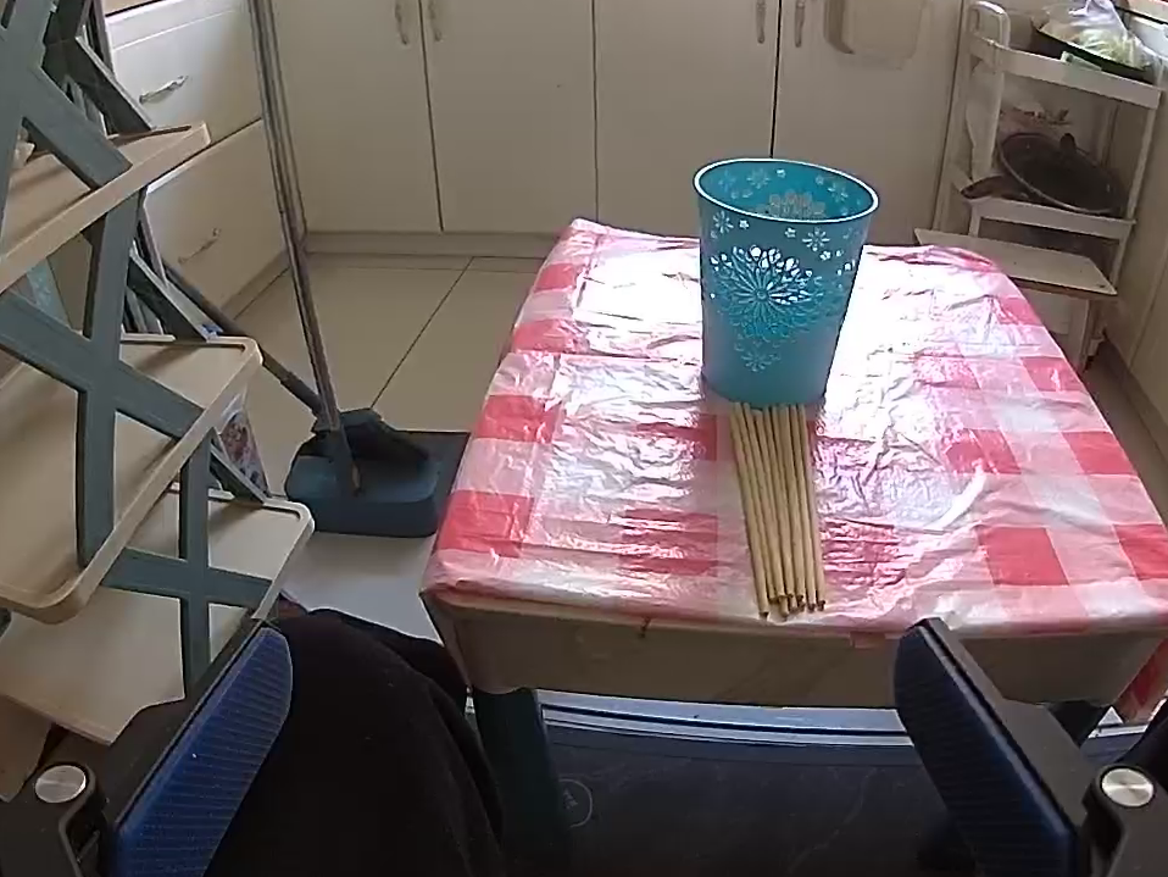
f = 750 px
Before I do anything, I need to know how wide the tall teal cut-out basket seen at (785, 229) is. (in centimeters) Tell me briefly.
10.9 centimeters or so.
